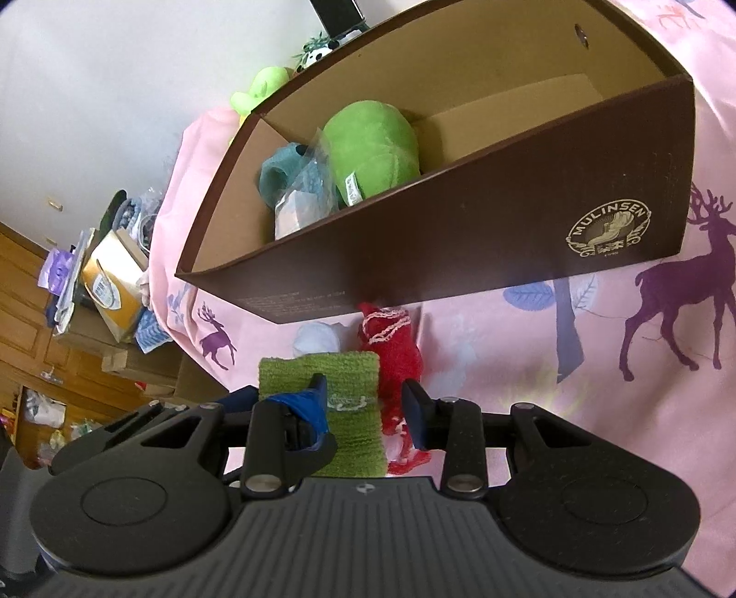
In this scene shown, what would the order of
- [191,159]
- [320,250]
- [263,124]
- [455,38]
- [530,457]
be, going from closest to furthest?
1. [530,457]
2. [320,250]
3. [455,38]
4. [263,124]
5. [191,159]

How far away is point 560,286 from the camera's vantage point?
6.12 inches

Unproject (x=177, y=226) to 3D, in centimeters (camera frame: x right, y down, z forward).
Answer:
(-35.4, -14.1, 55.1)

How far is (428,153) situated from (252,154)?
0.157 m

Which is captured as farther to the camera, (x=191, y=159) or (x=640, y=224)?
(x=191, y=159)

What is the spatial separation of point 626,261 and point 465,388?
4.13 inches

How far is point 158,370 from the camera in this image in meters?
0.907

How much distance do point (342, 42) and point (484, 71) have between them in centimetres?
30.7

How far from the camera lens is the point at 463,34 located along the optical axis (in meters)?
0.192

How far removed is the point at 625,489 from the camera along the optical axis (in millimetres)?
46

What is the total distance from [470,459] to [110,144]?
1.063 m

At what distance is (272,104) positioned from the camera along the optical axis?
0.896ft

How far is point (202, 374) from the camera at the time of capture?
3.287 feet

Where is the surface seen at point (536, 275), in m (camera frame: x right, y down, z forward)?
(0.082, -0.014, 0.155)

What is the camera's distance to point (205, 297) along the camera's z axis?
450 millimetres

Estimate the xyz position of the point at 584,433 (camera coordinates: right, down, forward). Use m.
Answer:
(0.052, 0.031, 0.067)

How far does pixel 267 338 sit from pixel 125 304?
1.767ft

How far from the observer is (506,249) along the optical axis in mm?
133

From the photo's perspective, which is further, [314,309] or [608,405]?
[314,309]

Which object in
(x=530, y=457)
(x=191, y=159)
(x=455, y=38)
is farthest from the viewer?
(x=191, y=159)

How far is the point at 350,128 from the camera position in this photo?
217mm

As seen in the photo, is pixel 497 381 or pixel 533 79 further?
pixel 533 79
